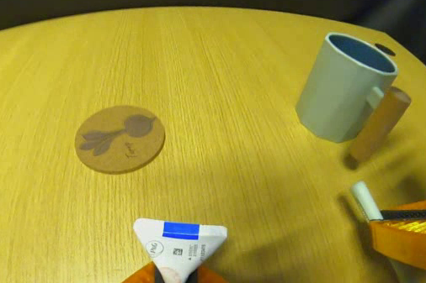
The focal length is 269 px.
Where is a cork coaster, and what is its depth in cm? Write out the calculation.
Location: (120, 138)
Edge pixels: (76, 150), (164, 128)
Apparent span = sqrt((164 - 76)^2 + (150 - 128)^2) = 91 px
Real span: about 7.5 cm
Distance = focal length * real span / apparent span = 269 * 7.5 / 91 = 22.2 cm
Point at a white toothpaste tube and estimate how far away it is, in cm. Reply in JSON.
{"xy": [178, 244], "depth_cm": 13.0}
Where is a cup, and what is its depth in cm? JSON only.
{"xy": [342, 87], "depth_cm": 17.3}
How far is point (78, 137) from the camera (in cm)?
21.5
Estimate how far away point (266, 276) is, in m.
0.15
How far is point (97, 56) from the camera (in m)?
0.31
